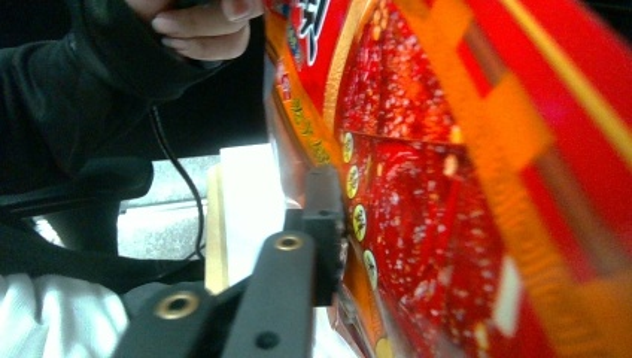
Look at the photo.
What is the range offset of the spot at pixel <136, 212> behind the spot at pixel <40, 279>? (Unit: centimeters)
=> About 89.7 centimeters.
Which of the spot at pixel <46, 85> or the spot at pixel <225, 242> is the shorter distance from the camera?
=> The spot at pixel <46, 85>.
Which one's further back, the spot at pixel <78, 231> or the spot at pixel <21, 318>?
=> The spot at pixel <78, 231>.
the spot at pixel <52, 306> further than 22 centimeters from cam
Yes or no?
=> Yes.
